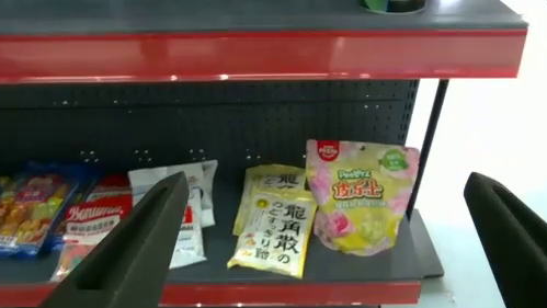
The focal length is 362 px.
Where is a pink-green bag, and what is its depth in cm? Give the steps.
Pixel: (362, 196)
Edges: (314, 196), (409, 200)
Apparent span = √((409 − 314)² + (200 − 196)²) = 95 px
Real span ≈ 15.0 cm
Depth = focal length × real span ÷ apparent span = 362 × 15.0 ÷ 95 = 57.2 cm
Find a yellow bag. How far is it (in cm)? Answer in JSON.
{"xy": [274, 219], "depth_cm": 67.0}
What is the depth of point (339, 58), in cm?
31.0
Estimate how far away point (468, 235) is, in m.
1.282
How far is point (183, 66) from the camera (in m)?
0.312
